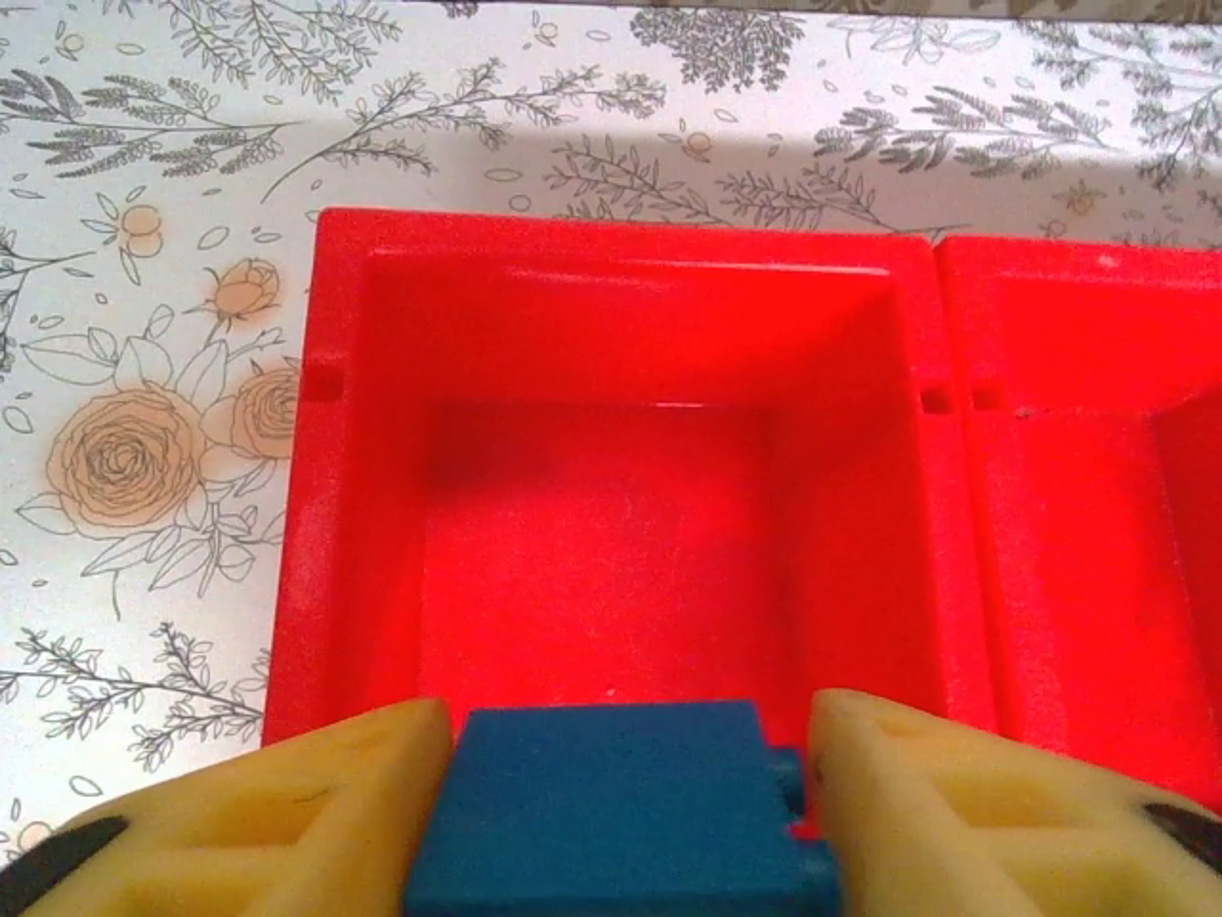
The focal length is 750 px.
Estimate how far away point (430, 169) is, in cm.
23.1
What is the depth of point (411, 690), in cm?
18.0
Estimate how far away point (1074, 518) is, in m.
0.217
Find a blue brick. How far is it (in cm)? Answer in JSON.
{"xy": [621, 803], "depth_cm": 7.9}
